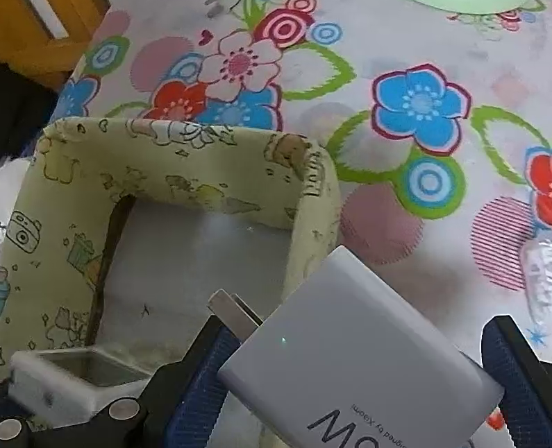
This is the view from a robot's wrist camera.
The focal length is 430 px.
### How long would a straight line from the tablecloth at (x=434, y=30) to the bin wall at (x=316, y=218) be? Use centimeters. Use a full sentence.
Measured in 3D, the distance from the tablecloth at (x=434, y=30) to the bin wall at (x=316, y=218) is 25.1 cm.

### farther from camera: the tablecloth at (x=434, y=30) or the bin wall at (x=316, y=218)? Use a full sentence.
When the tablecloth at (x=434, y=30) and the bin wall at (x=316, y=218) are compared by camera distance, the farther is the tablecloth.

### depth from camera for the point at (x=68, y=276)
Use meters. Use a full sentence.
From the viewpoint of this photo, the point at (x=68, y=276) is 0.234 m away.

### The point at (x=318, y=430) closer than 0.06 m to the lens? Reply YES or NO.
NO

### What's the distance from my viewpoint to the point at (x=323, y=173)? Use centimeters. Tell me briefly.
The point at (x=323, y=173) sits 17.9 cm from the camera.

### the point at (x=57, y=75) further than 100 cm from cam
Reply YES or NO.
NO

